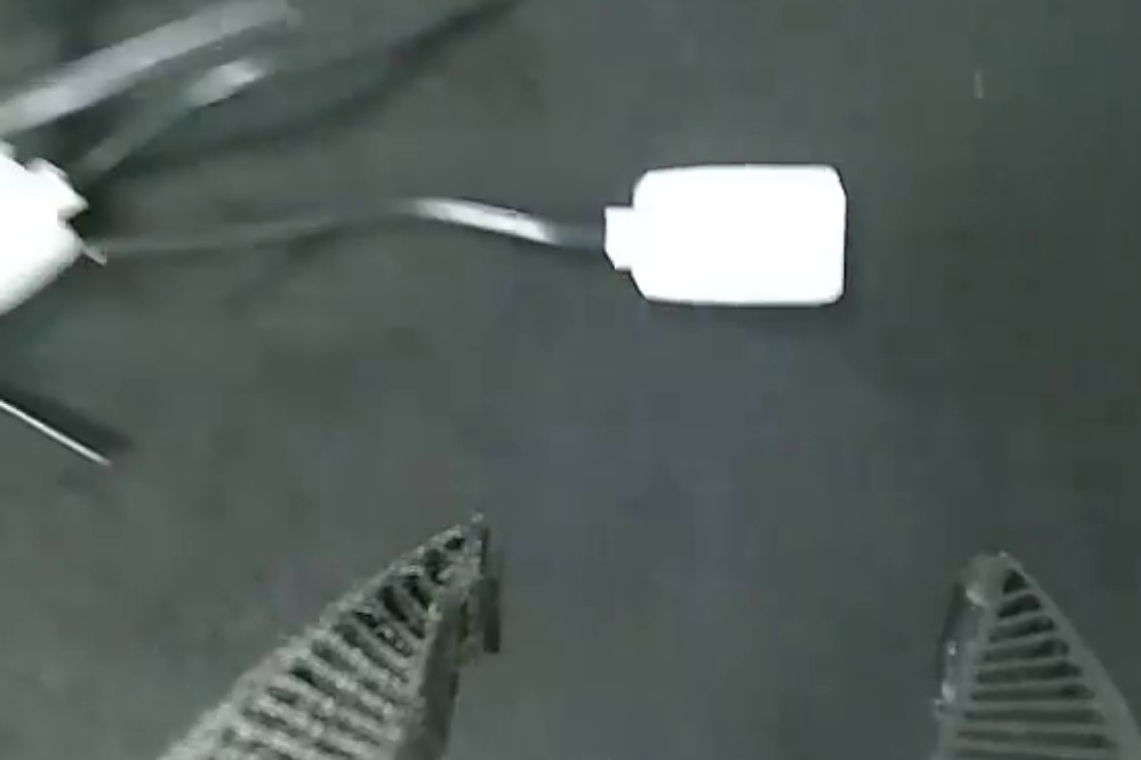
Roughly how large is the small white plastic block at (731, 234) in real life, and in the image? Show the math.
True span ~ 5.8 cm
Edges: (607, 234), (844, 234)
Span in pixels = 844 - 607 = 237 px
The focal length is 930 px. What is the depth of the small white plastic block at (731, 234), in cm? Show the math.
Distance = focal length * true span / span in pixels = 930 * 5.8 / 237 = 22.8 cm
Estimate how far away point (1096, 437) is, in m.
0.25
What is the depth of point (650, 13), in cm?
24.0
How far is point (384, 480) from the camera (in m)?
0.25
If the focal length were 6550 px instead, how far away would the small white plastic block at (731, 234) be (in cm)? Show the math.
Distance = focal length * true span / span in pixels = 6550 * 5.8 / 237 = 160.3 cm
